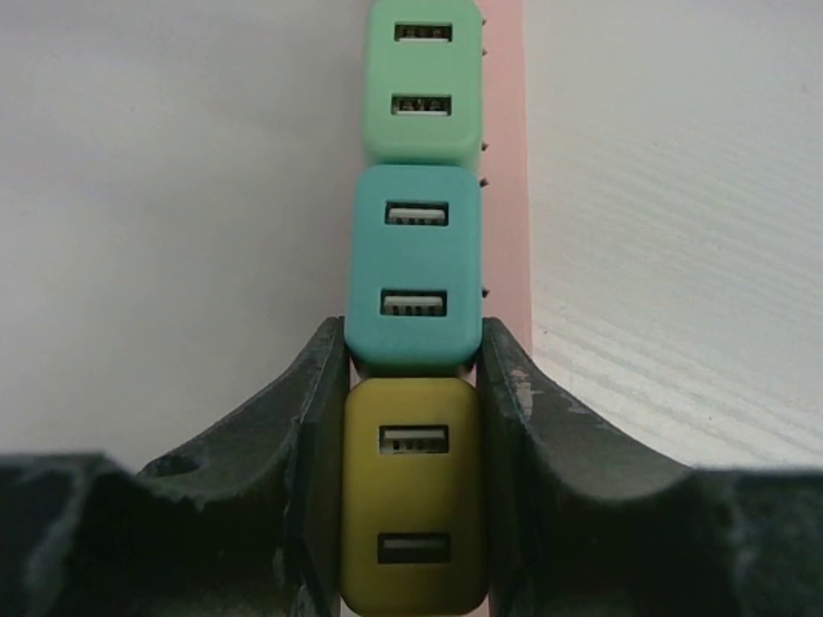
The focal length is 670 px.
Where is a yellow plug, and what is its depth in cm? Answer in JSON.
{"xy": [413, 509], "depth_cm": 11.3}
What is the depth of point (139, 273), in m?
0.201
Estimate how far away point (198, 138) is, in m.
0.216
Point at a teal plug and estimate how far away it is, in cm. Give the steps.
Position in the image: (415, 262)
Edges: (413, 165), (413, 372)
Size in the image = 372 − 165 = 207 px
True size ≈ 4.0 cm
Distance = focal length × true size / size in the image = 670 × 4.0 / 207 = 12.9 cm
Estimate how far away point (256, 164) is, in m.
0.214
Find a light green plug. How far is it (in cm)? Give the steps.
Position in the image: (424, 77)
Edges: (365, 80), (482, 85)
Size in the image = √((482 − 365)² + (85 − 80)²) = 117 px
True size ≈ 2.4 cm
Distance = focal length × true size / size in the image = 670 × 2.4 / 117 = 13.7 cm
